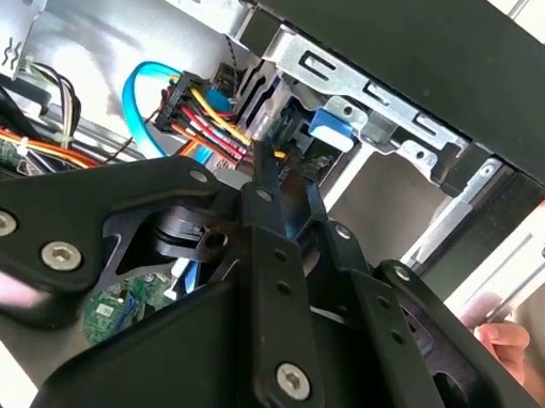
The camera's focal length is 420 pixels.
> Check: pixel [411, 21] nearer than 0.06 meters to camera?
No
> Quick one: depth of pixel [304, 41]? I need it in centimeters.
13.3 centimeters
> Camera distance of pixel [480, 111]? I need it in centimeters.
14.8 centimeters
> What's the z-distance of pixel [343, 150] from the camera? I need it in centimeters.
16.2 centimeters
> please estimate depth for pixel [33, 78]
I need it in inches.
11.0 inches
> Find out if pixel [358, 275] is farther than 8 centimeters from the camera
Yes
